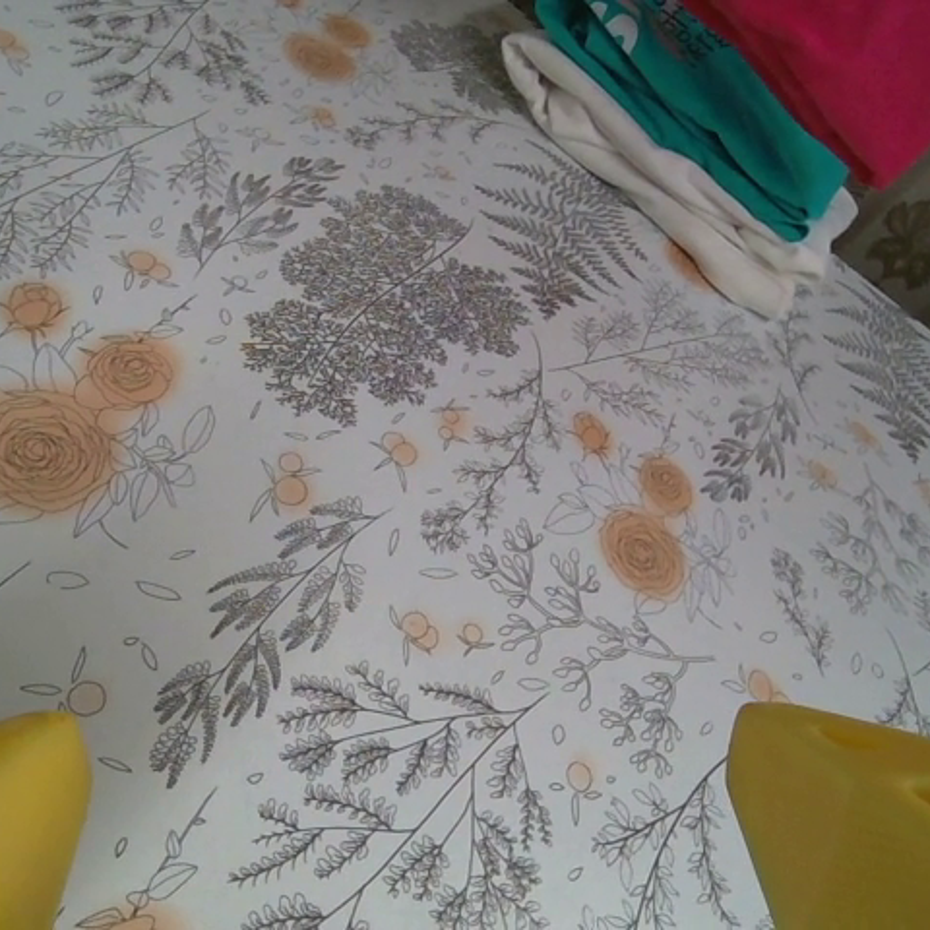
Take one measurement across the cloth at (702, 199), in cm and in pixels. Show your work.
Actual size: about 18.9 cm
Endpoints: (532, 112), (828, 265)
Size in the image = sqrt((828 - 532)^2 + (265 - 112)^2) = 333 px
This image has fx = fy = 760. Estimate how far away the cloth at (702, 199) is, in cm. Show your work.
Distance from the camera = focal length * actual size / size in the image = 760 * 18.9 / 333 = 43.1 cm
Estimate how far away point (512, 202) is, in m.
0.395
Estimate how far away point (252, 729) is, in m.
0.206
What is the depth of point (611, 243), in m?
0.411
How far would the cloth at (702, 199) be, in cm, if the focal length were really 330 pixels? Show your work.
Distance from the camera = focal length * actual size / size in the image = 330 * 18.9 / 333 = 18.7 cm
